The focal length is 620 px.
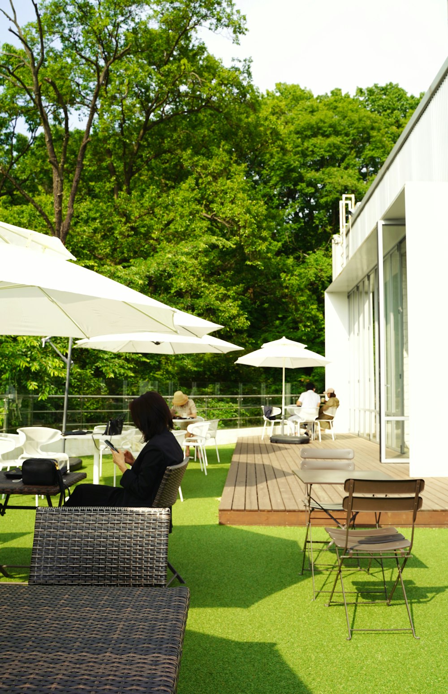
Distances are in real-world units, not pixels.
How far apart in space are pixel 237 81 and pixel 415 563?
18662 mm

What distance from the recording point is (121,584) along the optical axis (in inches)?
114

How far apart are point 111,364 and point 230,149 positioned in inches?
420

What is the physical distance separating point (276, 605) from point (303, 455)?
1660mm

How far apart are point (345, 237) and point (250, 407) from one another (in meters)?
5.00

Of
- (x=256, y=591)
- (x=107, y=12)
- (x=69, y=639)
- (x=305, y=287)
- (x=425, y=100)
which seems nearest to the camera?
(x=69, y=639)

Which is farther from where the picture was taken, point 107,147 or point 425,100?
point 107,147

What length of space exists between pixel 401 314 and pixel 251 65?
14.1 m

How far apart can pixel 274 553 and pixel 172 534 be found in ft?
3.86

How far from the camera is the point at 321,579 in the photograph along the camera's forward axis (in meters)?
4.67

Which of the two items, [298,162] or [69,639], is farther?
[298,162]

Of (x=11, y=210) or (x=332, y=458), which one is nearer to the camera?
(x=332, y=458)

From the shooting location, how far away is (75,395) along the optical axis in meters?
13.8

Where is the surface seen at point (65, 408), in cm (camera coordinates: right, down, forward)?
(-235, 91, 925)

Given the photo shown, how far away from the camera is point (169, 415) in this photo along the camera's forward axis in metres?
4.19

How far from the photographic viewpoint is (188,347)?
10.4 m

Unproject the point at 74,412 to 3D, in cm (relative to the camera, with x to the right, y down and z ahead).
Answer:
(-319, 140, 1333)

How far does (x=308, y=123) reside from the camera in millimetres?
25750

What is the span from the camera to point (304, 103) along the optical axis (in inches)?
1072

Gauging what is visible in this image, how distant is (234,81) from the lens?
2033 centimetres

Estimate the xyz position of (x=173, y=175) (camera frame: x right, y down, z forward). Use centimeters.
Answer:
(-177, -602, 2192)

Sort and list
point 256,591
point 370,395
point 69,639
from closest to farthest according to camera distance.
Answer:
point 69,639
point 256,591
point 370,395

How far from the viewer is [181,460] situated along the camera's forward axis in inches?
164
